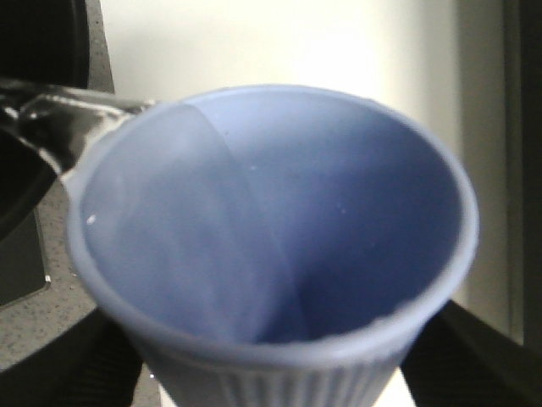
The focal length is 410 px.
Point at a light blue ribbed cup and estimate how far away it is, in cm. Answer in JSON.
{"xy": [286, 292], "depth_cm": 16.6}
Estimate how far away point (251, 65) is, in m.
0.337
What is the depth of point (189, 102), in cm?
12.9
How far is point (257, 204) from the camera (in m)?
0.147
